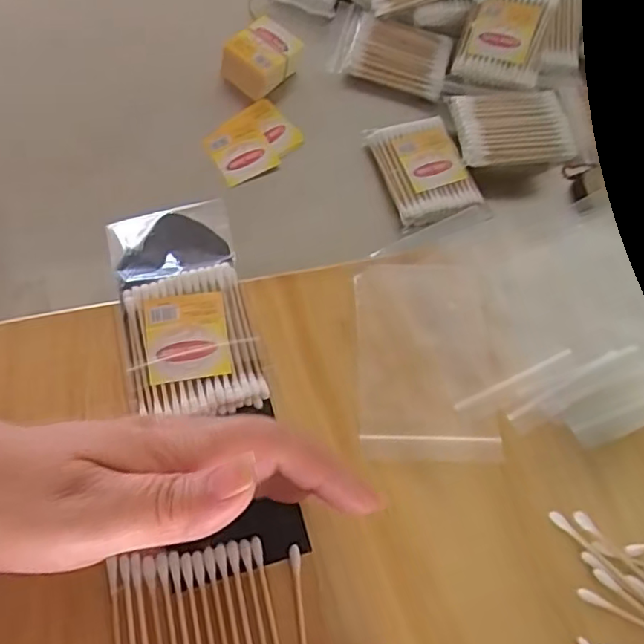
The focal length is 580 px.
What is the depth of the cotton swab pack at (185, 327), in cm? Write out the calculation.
Endpoints: (172, 208), (203, 415)
True size ≈ 10.9 cm
Size in pixels = sqrt((203 - 172)^2 + (415 - 208)^2) = 209 px
Distance from the camera = focal length * true size / size in pixels = 580 * 10.9 / 209 = 30.2 cm
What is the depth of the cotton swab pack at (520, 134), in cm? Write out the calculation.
Endpoints: (455, 131), (570, 126)
True size ≈ 8.0 cm
Size in pixels = sqrt((570 - 455)^2 + (131 - 126)^2) = 115 px
Distance from the camera = focal length * true size / size in pixels = 580 * 8.0 / 115 = 40.3 cm
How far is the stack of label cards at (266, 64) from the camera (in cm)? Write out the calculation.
Endpoints: (231, 86), (287, 30)
True size ≈ 5.8 cm
Size in pixels = sqrt((287 - 231)^2 + (86 - 30)^2) = 79 px
Distance from the camera = focal length * true size / size in pixels = 580 * 5.8 / 79 = 42.6 cm
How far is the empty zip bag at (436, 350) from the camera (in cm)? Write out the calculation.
Endpoints: (427, 264), (427, 459)
True size ≈ 10.1 cm
Size in pixels = 459 - 264 = 195 px
Distance from the camera = focal length * true size / size in pixels = 580 * 10.1 / 195 = 30.0 cm
